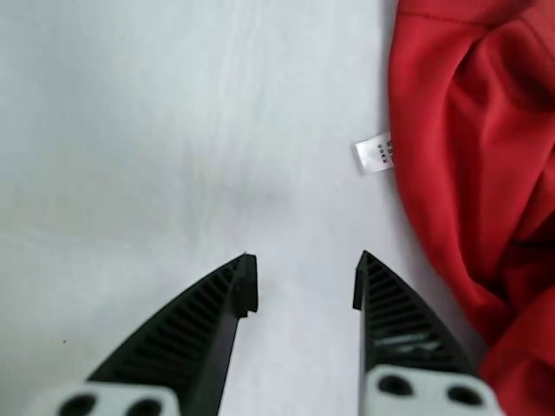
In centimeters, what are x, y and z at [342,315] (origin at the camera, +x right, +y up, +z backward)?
(2.9, -4.7, -17.5)

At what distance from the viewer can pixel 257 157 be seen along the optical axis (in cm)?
17.9

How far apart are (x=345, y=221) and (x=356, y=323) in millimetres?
46

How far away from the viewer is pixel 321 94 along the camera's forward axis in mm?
180

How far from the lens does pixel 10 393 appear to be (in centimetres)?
17.5

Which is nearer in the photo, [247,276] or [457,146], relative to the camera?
[247,276]

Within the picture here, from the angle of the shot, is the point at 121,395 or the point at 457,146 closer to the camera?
the point at 121,395

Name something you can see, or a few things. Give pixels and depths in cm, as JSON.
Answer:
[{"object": "red shirt", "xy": [468, 147], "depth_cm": 17.5}, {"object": "small white label", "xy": [375, 153], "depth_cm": 17.8}]

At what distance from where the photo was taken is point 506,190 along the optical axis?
16.8cm

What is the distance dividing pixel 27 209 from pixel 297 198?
122 mm

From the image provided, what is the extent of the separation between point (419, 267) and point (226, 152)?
0.10 meters

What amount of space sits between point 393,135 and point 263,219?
0.229 ft

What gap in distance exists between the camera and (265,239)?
17.6 centimetres

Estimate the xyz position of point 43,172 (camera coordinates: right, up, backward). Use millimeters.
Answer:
(-106, 17, -179)

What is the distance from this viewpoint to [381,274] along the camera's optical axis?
0.377 ft

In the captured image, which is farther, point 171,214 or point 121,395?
point 171,214

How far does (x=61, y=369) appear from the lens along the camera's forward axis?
175mm

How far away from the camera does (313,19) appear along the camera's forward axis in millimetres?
182
